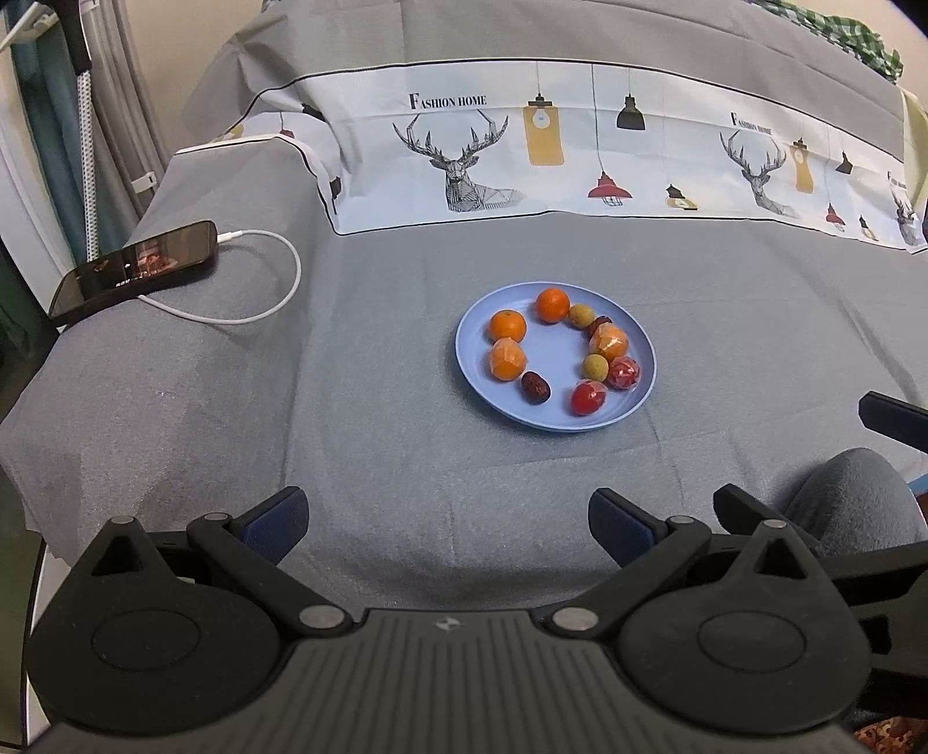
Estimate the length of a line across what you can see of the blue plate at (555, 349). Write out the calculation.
Actual size ≈ 19.8 cm
Edges: (456, 332), (654, 381)
Size in the image = √((654 − 456)² + (381 − 332)²) = 204 px
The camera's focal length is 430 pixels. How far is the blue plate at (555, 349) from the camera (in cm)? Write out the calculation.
Distance = focal length × actual size ÷ size in the image = 430 × 19.8 ÷ 204 = 41.7 cm
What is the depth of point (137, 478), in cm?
19.4
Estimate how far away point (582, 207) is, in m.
0.615
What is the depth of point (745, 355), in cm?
41.6
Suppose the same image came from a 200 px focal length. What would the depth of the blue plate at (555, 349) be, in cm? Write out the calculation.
Distance = focal length × actual size ÷ size in the image = 200 × 19.8 ÷ 204 = 19.4 cm
